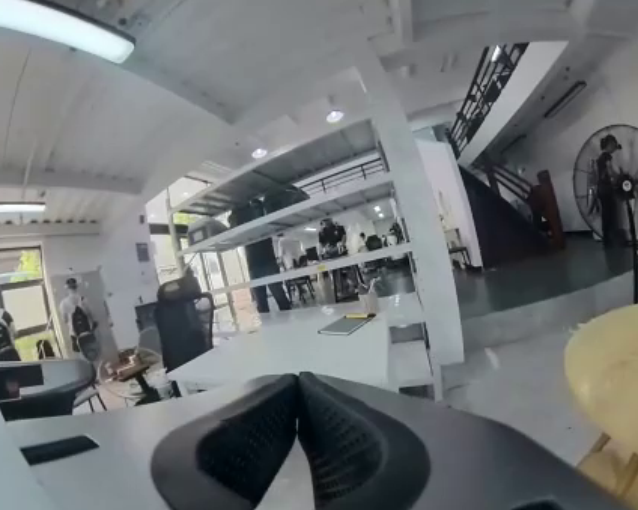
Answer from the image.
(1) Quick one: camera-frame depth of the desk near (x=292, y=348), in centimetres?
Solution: 88.3 cm
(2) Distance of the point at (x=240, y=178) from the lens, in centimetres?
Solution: 178.6 cm
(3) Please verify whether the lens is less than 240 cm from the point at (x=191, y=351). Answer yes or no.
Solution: yes
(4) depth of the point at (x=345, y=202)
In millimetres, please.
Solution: 1799 mm
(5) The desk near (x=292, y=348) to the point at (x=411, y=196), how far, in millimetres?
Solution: 1497 mm
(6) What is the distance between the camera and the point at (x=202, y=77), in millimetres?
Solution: 1722 mm
